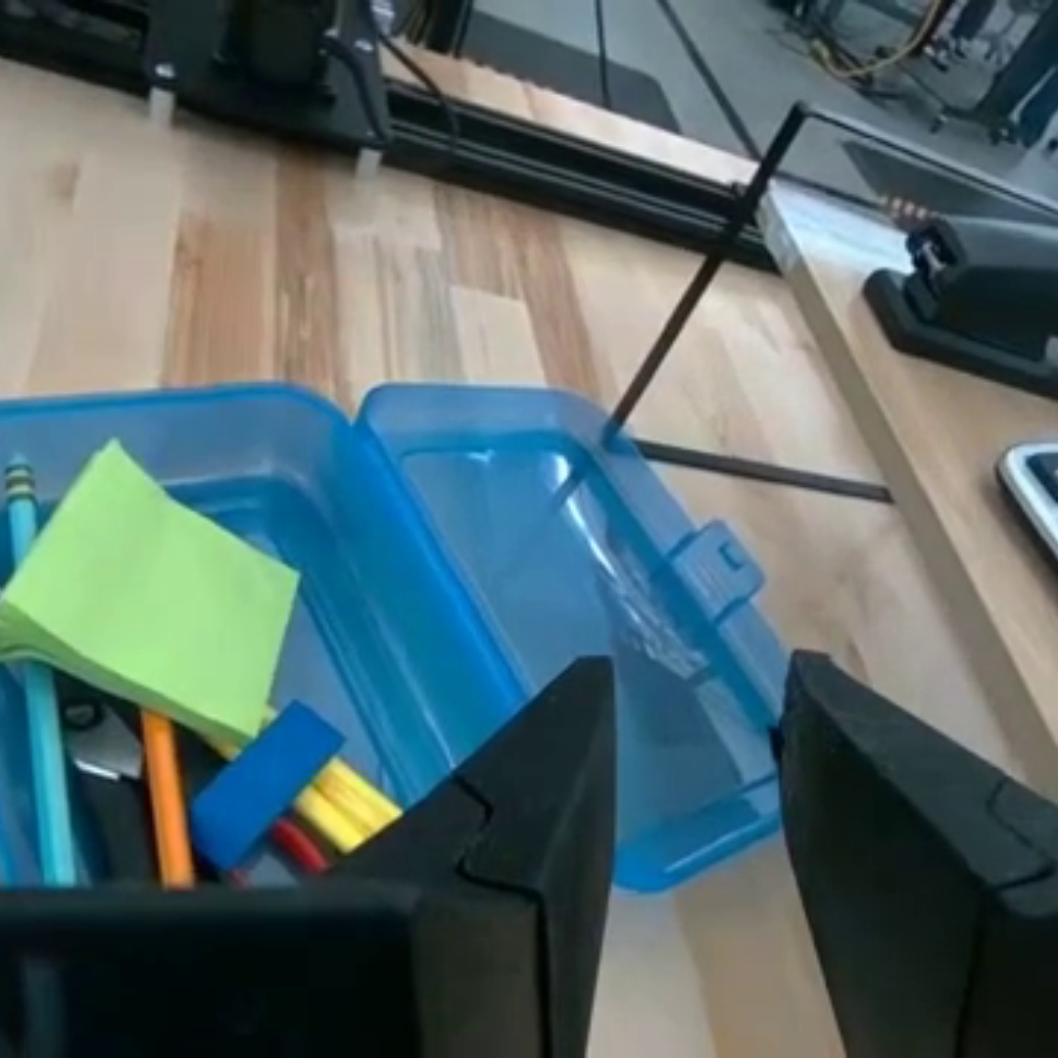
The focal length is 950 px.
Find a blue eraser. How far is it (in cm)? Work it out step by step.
Location: (248, 794)
Opposite edges: (201, 851), (317, 715)
Size in the image = sqrt((317 - 201)^2 + (851 - 715)^2) = 179 px
Physical size: about 5.0 cm
Depth = focal length * physical size / size in the image = 950 * 5.0 / 179 = 26.5 cm
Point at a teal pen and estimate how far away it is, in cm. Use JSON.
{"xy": [19, 480], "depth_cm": 29.9}
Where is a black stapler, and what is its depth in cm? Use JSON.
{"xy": [1012, 283], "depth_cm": 32.1}
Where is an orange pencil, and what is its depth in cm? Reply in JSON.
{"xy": [157, 730], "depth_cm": 26.7}
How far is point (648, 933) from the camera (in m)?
0.307
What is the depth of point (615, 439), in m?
0.466
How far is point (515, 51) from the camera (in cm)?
279.2
